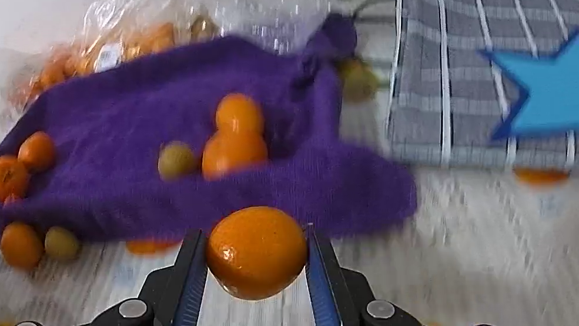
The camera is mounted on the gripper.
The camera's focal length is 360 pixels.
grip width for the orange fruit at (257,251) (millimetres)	31
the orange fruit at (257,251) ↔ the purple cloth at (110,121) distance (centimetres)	28.8
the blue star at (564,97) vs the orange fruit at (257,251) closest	orange fruit
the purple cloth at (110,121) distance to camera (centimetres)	34.6
